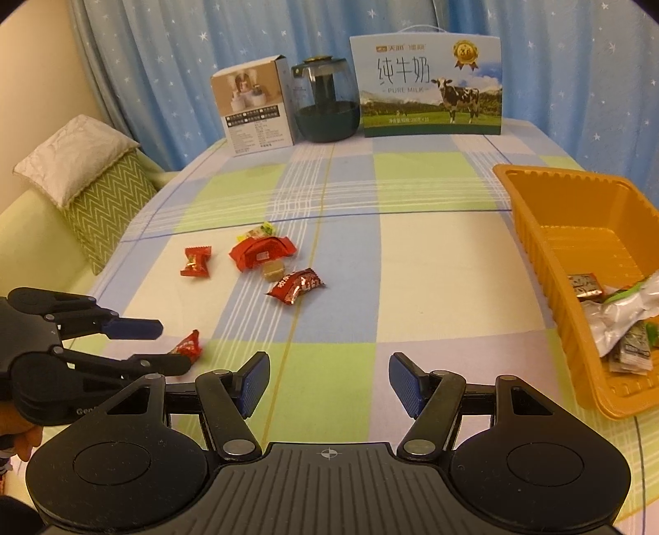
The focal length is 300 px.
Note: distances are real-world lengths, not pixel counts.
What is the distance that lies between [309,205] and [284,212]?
0.034 metres

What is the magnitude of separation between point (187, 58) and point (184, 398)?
1230 millimetres

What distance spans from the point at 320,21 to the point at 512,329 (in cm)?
84.0

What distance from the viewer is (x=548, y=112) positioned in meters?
0.526

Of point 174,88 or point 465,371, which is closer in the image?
point 465,371

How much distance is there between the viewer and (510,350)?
0.677 feet

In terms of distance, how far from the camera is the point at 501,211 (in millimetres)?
323

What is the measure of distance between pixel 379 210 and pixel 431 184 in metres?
0.093

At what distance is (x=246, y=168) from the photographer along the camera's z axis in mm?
523

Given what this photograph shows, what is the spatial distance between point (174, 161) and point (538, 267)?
1468 millimetres

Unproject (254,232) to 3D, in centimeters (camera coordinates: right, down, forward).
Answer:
(-8.6, -6.1, 35.0)

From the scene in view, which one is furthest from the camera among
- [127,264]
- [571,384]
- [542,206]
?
[127,264]

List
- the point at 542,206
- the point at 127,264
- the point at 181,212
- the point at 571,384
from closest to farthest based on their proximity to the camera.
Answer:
the point at 571,384
the point at 542,206
the point at 127,264
the point at 181,212

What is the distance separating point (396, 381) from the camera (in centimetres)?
11.6

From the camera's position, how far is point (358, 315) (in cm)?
25.9

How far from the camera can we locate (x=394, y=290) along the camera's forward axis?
0.270 metres

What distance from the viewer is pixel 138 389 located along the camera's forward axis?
0.074m

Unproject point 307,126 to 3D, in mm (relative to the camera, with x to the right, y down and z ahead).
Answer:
(-38, -298, 529)

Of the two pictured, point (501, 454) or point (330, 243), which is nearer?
point (501, 454)

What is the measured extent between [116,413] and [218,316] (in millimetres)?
229

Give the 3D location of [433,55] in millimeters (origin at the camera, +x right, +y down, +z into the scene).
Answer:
(181, -396, 402)

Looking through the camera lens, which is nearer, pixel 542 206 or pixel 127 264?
pixel 542 206

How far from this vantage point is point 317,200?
39.5cm
